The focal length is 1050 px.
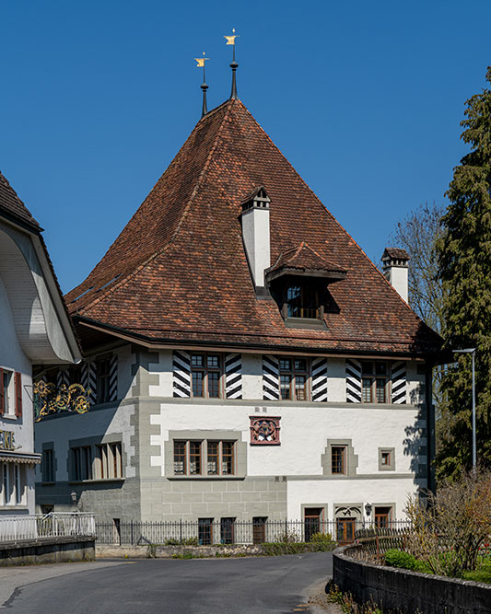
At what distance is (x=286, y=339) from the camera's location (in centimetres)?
3609

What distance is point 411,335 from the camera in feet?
128

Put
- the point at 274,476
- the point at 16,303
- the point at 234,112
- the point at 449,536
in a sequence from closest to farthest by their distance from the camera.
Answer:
the point at 449,536, the point at 16,303, the point at 274,476, the point at 234,112

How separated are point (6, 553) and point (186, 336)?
11.2 m

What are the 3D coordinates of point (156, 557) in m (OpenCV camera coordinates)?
(-2.68, 7.51, 31.41)

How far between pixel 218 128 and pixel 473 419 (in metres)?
15.6

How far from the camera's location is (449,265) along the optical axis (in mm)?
39000

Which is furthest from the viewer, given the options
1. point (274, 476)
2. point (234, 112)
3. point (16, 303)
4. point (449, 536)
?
point (234, 112)

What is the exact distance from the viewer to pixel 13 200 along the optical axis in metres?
27.2

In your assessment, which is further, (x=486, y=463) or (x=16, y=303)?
(x=486, y=463)

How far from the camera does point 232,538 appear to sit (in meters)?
34.9

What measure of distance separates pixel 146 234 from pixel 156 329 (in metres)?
8.15

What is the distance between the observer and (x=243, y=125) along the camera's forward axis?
141 feet

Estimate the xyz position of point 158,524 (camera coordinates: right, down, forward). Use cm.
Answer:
(-276, 694, 3344)

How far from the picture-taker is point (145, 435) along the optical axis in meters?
33.7

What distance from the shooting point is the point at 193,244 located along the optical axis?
37.7m

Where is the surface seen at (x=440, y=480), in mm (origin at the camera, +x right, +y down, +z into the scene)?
(7796, 6950, 41812)

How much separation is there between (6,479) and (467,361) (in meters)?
17.5

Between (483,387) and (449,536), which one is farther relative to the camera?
(483,387)

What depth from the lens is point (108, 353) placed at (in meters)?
36.2

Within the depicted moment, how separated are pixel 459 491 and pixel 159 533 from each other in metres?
15.1

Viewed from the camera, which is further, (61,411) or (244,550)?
(61,411)

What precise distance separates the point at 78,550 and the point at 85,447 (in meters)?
10.1
